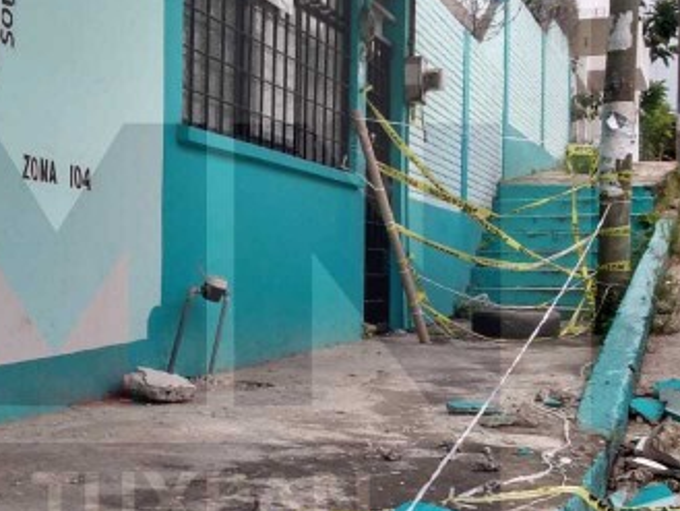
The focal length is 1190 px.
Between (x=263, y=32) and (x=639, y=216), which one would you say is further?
(x=639, y=216)

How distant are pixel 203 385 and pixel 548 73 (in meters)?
16.5

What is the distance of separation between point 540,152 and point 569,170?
0.62 meters

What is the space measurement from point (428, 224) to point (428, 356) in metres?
4.02

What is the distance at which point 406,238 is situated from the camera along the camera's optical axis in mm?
11269

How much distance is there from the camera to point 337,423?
5192mm

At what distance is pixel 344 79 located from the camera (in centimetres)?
1007

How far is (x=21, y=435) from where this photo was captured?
4612 mm

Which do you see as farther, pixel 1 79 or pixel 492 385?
pixel 492 385

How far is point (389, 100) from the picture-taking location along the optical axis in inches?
451

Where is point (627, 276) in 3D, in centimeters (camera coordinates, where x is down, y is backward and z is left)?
(15, -851, -194)

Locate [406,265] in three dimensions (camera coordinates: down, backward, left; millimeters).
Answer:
(89, -9883, -521)

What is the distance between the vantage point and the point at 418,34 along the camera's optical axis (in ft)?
40.0

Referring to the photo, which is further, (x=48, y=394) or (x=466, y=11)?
(x=466, y=11)

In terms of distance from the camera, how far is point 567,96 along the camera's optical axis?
24940 millimetres

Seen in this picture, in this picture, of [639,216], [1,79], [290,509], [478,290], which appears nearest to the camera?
[290,509]

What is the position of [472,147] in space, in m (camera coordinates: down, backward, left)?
(-1.27, -14.64, -1.54)

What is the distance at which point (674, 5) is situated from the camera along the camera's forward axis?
3175 centimetres

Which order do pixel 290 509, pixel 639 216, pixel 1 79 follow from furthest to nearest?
pixel 639 216, pixel 1 79, pixel 290 509

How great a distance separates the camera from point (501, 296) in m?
13.2

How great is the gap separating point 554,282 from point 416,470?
29.7ft

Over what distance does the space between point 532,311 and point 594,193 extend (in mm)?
3619

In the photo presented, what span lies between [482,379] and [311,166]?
2.39m
